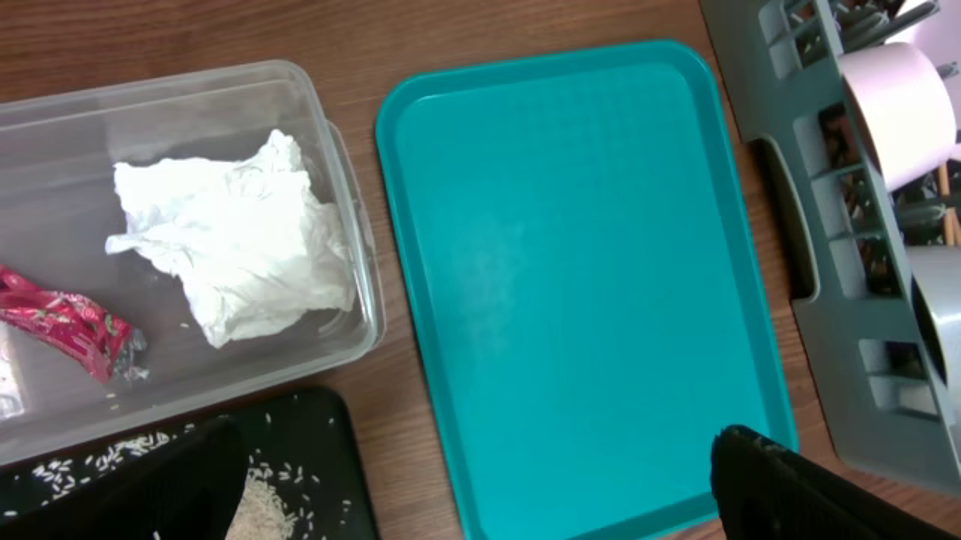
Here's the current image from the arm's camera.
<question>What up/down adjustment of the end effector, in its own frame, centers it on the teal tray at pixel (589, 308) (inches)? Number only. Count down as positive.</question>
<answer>5.5</answer>
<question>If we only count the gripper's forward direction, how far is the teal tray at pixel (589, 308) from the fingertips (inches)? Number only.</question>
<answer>11.4</answer>
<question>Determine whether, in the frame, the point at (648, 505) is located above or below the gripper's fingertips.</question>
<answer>below</answer>
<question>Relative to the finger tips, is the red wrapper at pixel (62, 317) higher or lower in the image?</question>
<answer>higher</answer>
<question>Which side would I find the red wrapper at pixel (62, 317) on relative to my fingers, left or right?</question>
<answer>left</answer>
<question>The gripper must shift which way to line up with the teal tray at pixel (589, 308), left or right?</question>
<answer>right</answer>
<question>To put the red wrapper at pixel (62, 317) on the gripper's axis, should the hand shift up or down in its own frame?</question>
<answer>down</answer>
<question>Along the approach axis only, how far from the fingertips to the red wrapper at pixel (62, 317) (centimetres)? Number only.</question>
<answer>20.5</answer>
